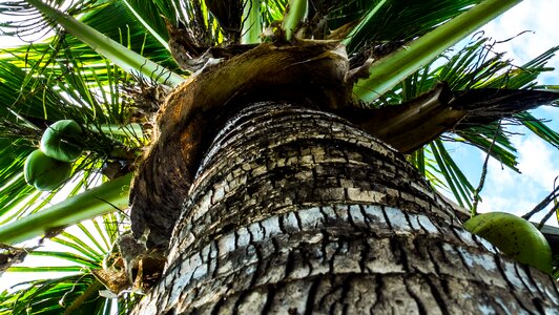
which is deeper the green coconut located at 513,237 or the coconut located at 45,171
The coconut is further away.

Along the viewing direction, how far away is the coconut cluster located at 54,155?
Around 3.24 metres.

